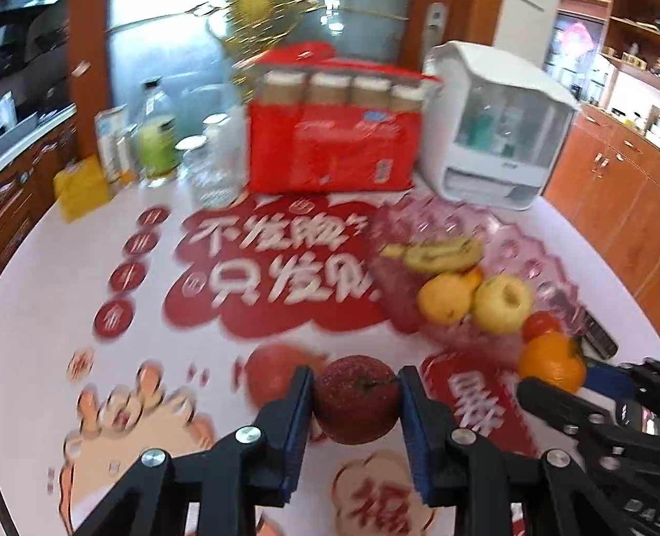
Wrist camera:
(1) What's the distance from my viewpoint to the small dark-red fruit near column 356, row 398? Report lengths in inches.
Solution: 3.9 inches
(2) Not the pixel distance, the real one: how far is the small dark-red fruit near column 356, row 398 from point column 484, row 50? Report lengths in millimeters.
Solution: 564 millimeters
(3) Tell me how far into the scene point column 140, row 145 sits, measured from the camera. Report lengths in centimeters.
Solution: 47.3 centimeters
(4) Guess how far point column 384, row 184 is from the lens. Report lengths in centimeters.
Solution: 54.5 centimeters
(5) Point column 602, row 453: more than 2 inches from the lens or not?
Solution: Yes
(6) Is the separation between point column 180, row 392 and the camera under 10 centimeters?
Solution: No
